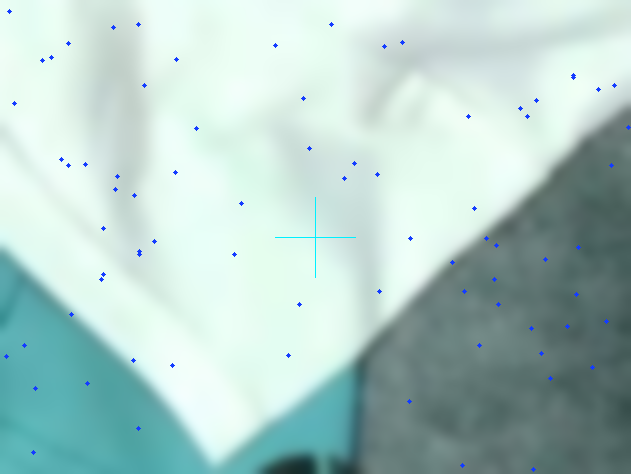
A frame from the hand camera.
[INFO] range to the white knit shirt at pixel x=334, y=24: 23cm
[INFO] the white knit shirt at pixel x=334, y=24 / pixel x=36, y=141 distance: 7cm
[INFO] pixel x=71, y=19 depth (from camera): 21cm
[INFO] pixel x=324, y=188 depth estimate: 24cm
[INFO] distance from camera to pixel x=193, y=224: 23cm
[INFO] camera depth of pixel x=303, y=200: 24cm
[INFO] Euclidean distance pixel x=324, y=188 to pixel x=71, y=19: 6cm
